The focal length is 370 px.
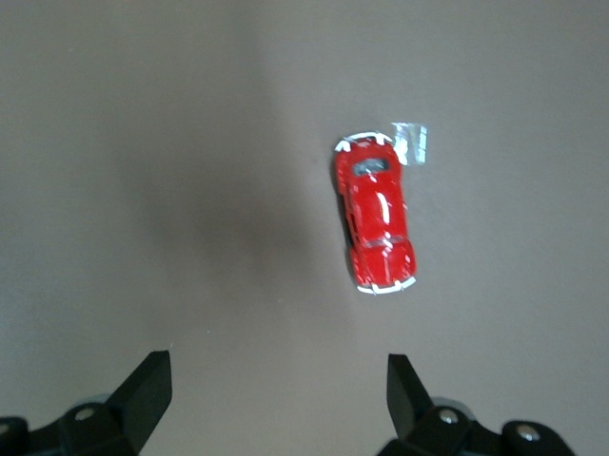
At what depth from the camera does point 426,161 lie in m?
0.278

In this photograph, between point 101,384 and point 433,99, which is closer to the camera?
point 433,99

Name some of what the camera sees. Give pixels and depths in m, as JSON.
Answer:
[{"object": "small pale tape scrap", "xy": [411, 142], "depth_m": 0.277}]

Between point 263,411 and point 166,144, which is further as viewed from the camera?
point 263,411

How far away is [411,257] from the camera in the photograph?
27.1cm

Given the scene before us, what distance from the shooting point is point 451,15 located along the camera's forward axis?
0.866ft

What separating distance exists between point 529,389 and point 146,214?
0.341 m

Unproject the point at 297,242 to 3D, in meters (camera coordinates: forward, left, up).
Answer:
(0.289, 0.007, -0.010)

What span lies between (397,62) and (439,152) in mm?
73

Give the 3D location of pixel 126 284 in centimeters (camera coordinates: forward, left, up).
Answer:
(29.8, 14.7, -4.5)

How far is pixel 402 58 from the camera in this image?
0.269 metres

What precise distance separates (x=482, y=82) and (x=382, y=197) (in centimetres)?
11.6

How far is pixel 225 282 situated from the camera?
0.968 feet

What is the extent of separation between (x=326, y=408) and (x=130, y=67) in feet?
1.023

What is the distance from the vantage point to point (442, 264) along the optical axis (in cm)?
28.8

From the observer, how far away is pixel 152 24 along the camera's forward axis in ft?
0.889

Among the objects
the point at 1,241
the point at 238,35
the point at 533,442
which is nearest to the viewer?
the point at 533,442

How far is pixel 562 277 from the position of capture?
286mm
